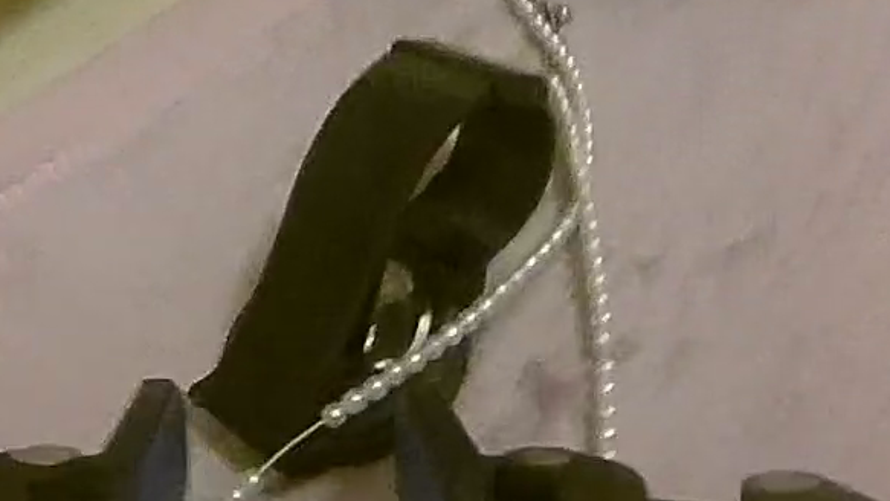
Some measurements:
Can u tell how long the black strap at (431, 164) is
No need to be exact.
Around 7 cm

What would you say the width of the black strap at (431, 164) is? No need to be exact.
Around 3 cm

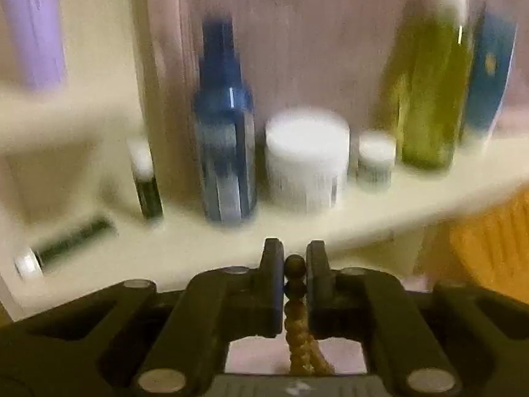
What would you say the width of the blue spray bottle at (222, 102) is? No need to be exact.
Around 4 cm

